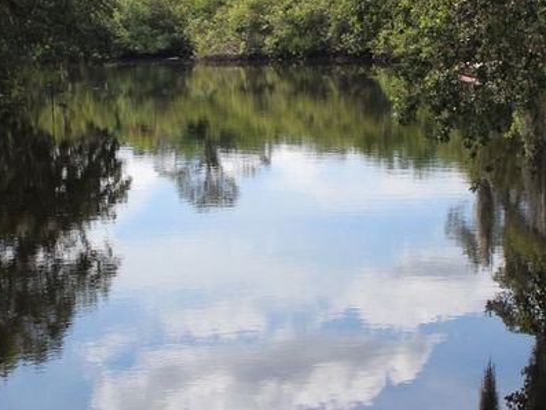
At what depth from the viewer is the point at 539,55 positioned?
10526mm

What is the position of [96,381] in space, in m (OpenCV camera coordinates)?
(-1.64, 1.64, 9.59)

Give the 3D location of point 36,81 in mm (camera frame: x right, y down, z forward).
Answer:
(-11918, -6201, 51076)

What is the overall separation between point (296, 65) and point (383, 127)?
3703 centimetres

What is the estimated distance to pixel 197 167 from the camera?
24289 millimetres

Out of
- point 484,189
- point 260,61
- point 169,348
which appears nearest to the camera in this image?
point 169,348

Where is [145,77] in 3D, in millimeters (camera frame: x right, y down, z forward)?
(-7504, -7465, 59520)

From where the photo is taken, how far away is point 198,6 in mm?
76528

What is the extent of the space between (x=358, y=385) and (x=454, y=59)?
3.48 meters

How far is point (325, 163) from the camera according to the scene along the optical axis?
79.4 feet

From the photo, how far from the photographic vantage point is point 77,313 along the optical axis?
1187 centimetres

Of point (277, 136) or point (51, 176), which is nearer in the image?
point (51, 176)

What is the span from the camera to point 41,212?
722 inches

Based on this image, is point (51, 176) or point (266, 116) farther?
point (266, 116)

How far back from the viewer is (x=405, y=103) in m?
11.2

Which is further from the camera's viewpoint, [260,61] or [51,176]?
[260,61]

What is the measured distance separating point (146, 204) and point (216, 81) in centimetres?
3552

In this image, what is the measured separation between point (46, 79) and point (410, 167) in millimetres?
38338

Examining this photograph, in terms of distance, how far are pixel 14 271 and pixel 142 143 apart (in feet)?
52.0

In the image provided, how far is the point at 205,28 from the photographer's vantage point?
74658 mm

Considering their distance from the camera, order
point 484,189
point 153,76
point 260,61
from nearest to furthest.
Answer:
point 484,189
point 153,76
point 260,61

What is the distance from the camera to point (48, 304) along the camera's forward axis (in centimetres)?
1214

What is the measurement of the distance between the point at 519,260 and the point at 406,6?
3.88 m
